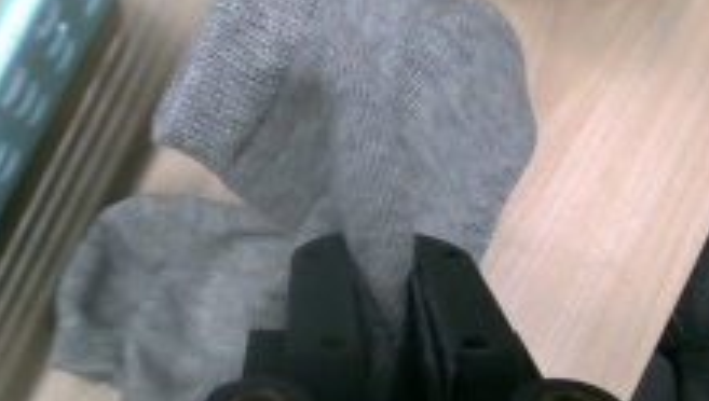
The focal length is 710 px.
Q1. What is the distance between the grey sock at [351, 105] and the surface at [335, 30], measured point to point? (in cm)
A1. Approx. 1.2 centimeters.

